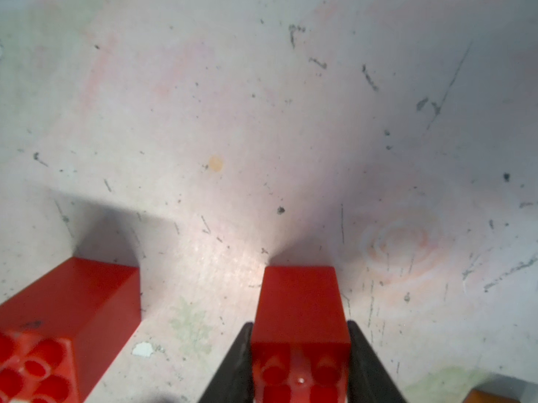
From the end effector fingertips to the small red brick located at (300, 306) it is 1.1 centimeters.
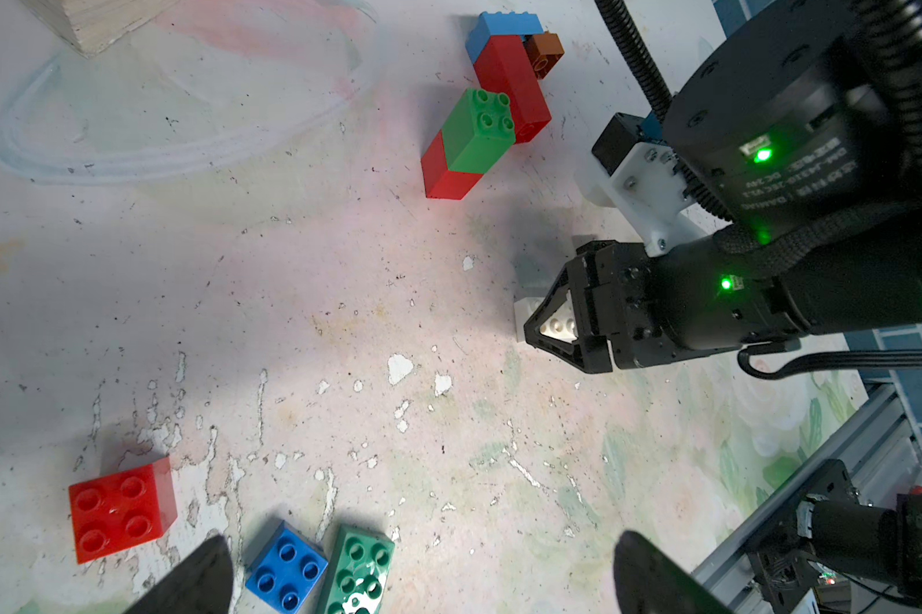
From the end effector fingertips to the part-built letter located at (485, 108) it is 23.9 centimeters.
